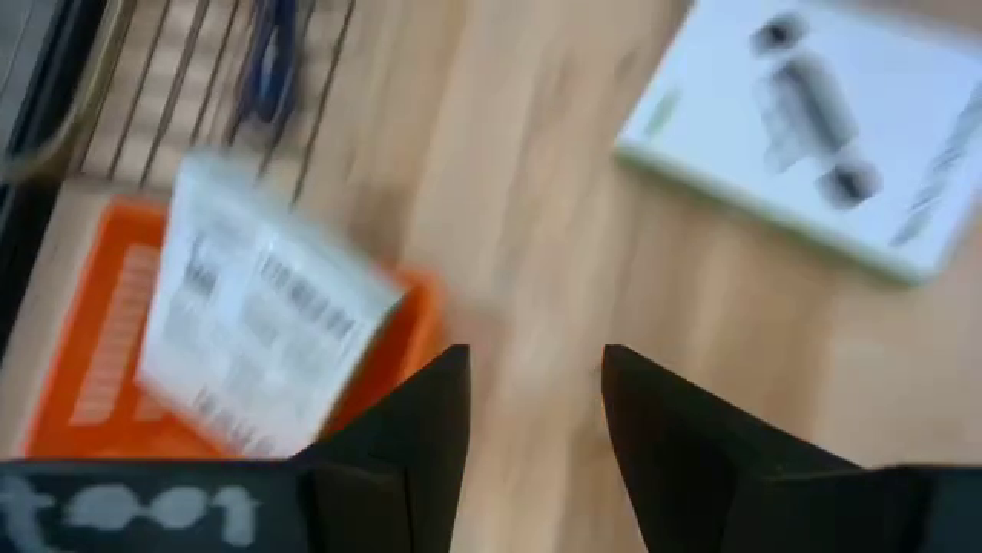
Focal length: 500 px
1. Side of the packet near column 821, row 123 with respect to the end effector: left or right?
right
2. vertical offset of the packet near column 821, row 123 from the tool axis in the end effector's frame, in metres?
up 0.048 metres
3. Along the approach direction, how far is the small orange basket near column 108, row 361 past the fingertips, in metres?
0.086 metres
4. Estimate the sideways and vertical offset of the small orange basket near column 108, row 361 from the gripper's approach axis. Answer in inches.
left 6.8 inches; down 1.8 inches
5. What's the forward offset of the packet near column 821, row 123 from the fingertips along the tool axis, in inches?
3.3 inches
